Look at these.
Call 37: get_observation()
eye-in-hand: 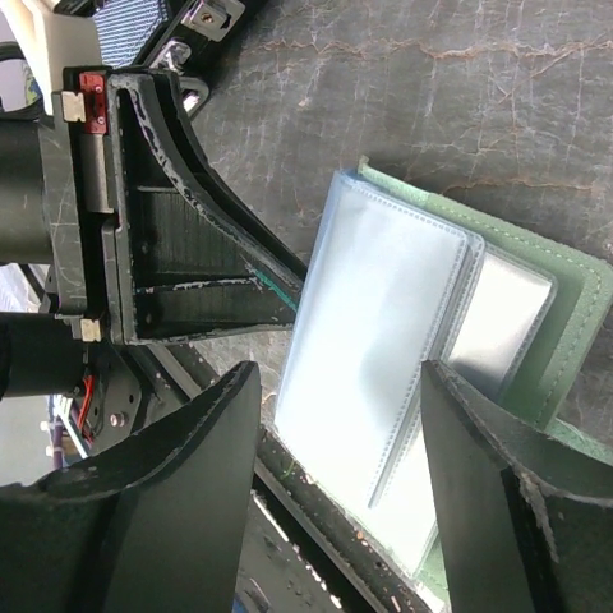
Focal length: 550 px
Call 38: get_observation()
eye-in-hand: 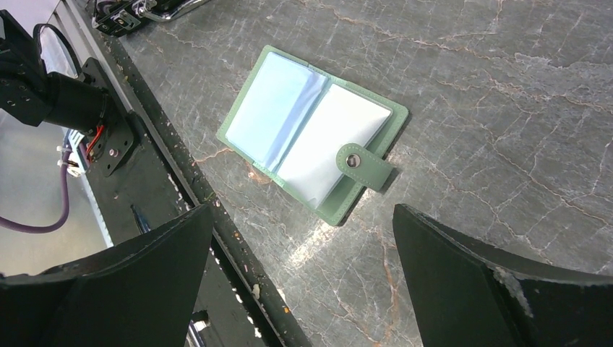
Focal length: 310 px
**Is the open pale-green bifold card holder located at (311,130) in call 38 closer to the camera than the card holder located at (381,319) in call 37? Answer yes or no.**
no

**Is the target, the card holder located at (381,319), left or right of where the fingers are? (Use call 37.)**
right

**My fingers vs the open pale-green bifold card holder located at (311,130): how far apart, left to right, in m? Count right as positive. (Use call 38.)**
0.006

